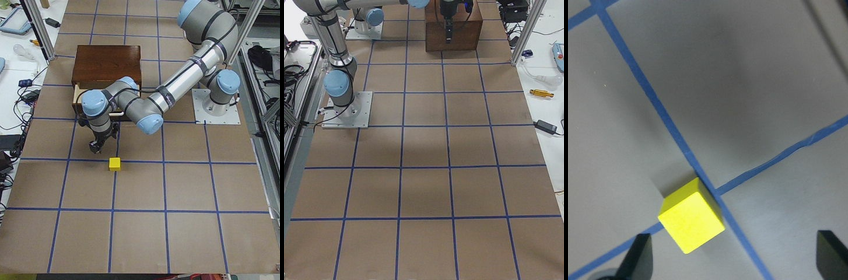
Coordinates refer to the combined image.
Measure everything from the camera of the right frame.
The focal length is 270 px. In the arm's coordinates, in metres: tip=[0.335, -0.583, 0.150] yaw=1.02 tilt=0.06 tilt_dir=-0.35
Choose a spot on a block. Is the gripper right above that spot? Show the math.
Block: pixel (692, 215)
Going straight down, the gripper lands at: (720, 168)
Gap right in the picture ≈ -0.031 m
Gap up in the picture ≈ -0.039 m
Picture right, in the arm's axes = (cos(yaw), sin(yaw)) = (cos(1.02), sin(1.02)) = (0.523, 0.852)
Picture up, in the arm's axes = (-sin(yaw), cos(yaw)) = (-0.852, 0.523)
Move = gap right × picture right + gap up × picture up = -0.031 × (0.523, 0.852) + (-0.039) × (-0.852, 0.523) = (0.017, -0.047) m
New position = tip + move = (0.335, -0.583) + (0.017, -0.047) = (0.352, -0.630) m
Distance to move = √(0.017² + (-0.047)²) = 0.050 m
Lined up (within 0.02 m)? 0.050 ≥ 0.02, so no
